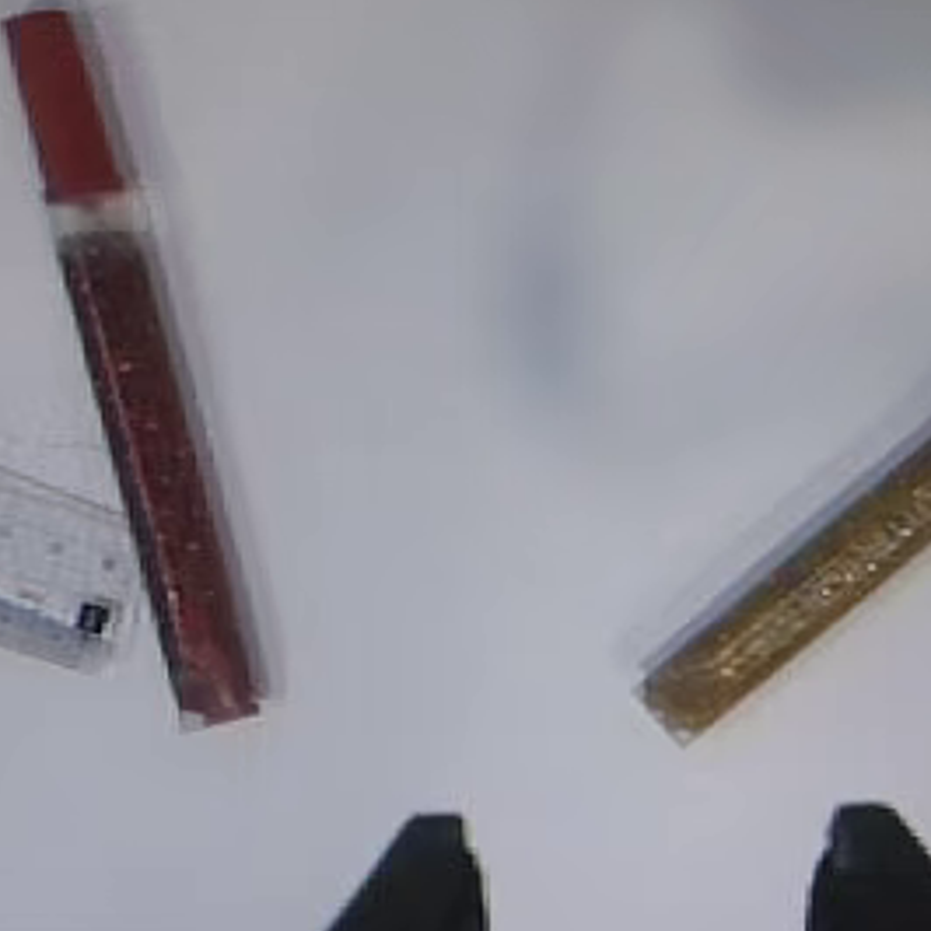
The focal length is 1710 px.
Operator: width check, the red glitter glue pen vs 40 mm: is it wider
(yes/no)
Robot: no
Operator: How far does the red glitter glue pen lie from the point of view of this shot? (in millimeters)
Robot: 310
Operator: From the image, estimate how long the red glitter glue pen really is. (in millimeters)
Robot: 131
